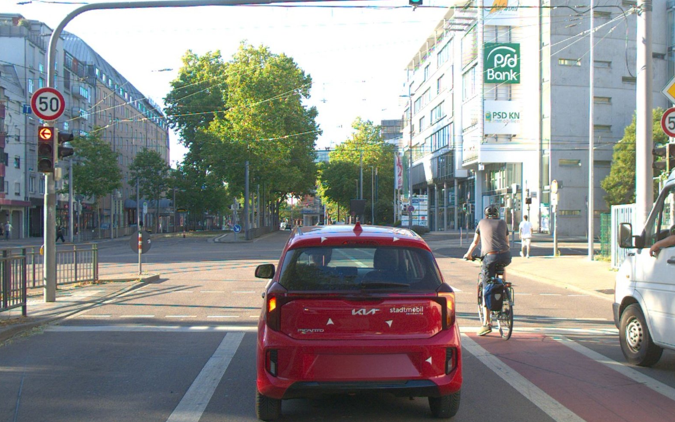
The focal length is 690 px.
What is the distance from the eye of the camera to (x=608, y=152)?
62.4 meters

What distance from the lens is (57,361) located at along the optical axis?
25.4 feet

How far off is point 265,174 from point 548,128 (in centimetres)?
2595

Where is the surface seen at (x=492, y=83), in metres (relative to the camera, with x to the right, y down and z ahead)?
(14.94, -11.69, 66.43)

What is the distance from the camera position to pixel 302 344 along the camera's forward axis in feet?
16.6

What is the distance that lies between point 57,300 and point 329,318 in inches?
391

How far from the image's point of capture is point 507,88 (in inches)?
2617

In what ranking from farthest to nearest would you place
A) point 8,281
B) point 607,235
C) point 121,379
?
point 607,235 > point 8,281 > point 121,379

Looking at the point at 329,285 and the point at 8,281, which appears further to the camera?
the point at 8,281

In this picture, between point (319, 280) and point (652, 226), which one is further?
point (652, 226)

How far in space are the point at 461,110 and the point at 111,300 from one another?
65120 millimetres

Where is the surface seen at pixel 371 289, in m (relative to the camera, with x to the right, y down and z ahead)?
(0.25, 0.55, 5.12)

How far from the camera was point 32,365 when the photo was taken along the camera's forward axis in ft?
25.0

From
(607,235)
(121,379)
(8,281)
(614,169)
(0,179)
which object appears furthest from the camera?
(0,179)

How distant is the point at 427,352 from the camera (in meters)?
5.07

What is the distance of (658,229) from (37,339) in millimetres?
7759

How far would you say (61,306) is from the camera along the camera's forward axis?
1273 centimetres

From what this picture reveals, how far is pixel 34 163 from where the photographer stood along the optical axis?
266 ft

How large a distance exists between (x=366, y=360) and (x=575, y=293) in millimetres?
12224

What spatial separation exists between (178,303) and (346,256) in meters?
8.60

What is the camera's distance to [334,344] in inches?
198

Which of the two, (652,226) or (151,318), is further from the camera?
(151,318)

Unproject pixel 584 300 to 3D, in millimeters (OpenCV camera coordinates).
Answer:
(5140, 1783, 14212)
